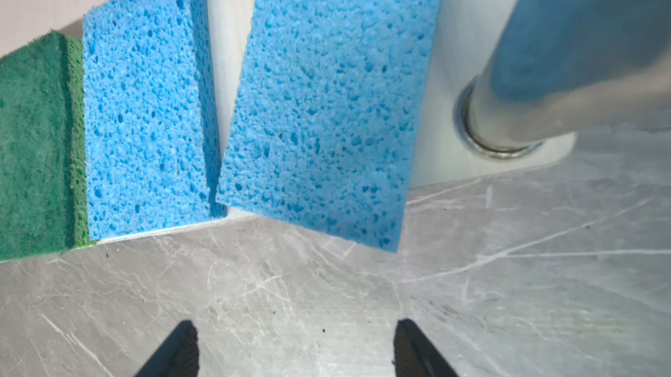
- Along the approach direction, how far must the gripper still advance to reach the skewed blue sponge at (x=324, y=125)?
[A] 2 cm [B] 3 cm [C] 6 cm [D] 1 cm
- [C] 6 cm
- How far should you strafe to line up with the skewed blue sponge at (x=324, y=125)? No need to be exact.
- 1 cm right.
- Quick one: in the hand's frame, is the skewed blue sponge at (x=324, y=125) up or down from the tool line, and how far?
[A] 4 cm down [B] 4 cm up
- [B] 4 cm up
